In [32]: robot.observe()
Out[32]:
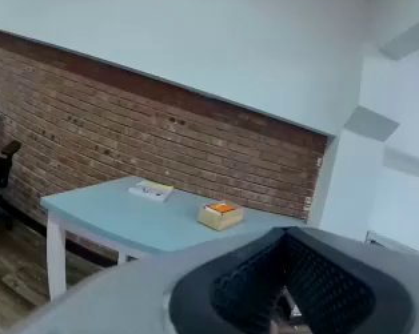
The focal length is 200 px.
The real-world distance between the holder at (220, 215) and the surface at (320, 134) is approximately one hundred two centimetres.
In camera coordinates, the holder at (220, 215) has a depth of eighty-nine centimetres.
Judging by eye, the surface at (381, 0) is ninety centimetres from the camera.
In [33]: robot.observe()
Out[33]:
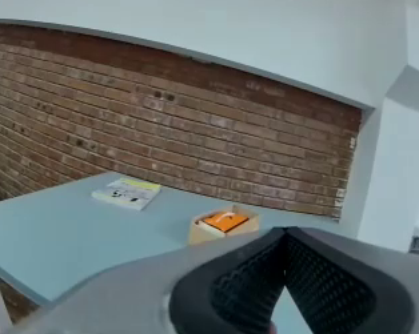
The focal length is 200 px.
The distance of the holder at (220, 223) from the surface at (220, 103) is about sixty-six centimetres.
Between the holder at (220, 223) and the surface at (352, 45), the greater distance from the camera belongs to the surface at (352, 45).
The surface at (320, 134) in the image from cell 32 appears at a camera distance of one hundred thirty-six centimetres.
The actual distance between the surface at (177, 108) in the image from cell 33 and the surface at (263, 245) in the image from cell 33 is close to one hundred two centimetres.
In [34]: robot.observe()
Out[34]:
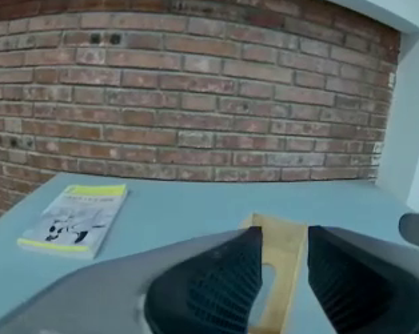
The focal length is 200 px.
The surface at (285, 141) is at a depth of sixty-six centimetres.
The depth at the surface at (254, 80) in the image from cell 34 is fifty-nine centimetres.
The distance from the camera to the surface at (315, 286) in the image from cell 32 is eight centimetres.
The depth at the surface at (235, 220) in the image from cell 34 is fifty-three centimetres.
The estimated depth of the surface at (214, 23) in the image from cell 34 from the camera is fifty-four centimetres.
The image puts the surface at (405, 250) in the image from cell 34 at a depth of six centimetres.
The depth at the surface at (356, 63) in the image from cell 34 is fifty-four centimetres.
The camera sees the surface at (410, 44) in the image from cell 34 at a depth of forty-three centimetres.
